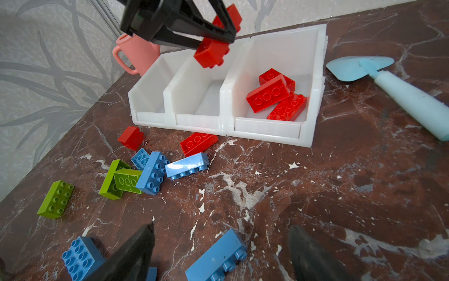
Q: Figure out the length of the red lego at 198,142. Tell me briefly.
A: 56 millimeters or so.
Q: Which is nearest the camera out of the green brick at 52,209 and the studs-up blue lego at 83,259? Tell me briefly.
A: That would be the studs-up blue lego.
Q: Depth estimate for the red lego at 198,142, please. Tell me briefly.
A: Roughly 277 millimeters from the viewpoint.
